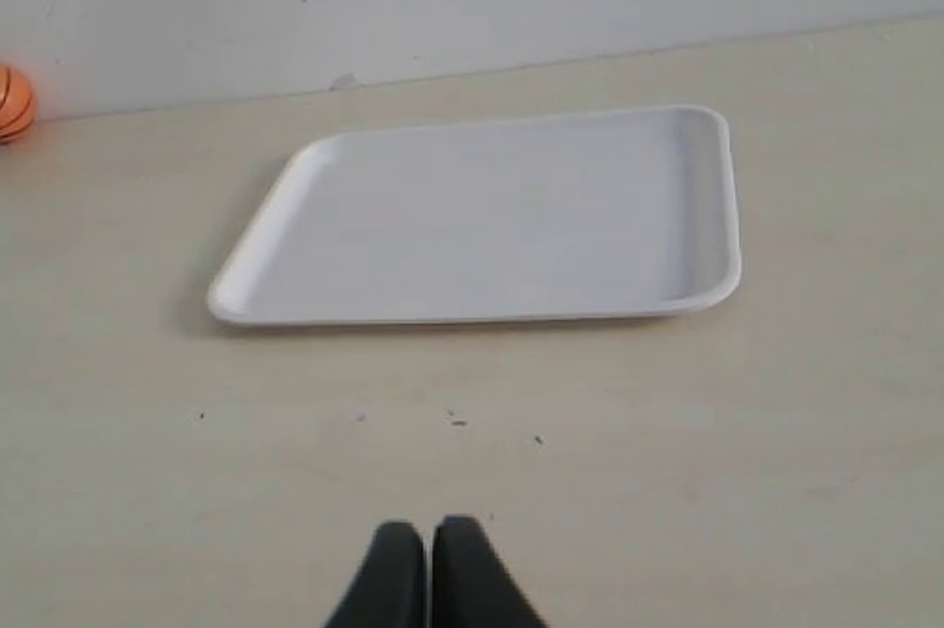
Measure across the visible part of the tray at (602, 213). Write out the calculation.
Actual size ≈ 26.3 cm
Edge pixels: (238, 241), (735, 205)
Size in the image = sqrt((735 - 238)^2 + (241 - 205)^2) = 498 px
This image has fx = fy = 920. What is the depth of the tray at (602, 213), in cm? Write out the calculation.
Depth = focal length * actual size / size in the image = 920 * 26.3 / 498 = 48.6 cm
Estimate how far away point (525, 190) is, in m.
0.516
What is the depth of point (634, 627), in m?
0.295
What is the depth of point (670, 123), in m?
0.541
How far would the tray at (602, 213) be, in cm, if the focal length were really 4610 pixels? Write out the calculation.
Depth = focal length * actual size / size in the image = 4610 * 26.3 / 498 = 243.5 cm
